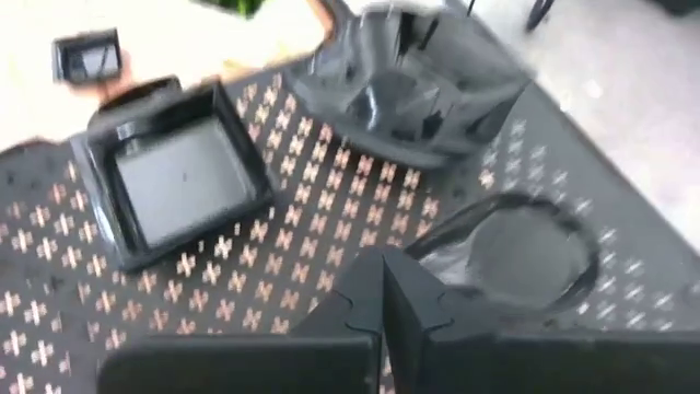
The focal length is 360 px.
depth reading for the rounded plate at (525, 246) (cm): 15.3
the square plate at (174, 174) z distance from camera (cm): 14.6
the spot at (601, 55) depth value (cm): 153.3
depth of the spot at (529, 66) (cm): 149.0
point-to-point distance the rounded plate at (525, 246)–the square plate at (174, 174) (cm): 15.2
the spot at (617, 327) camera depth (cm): 14.1
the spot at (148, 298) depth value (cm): 13.8
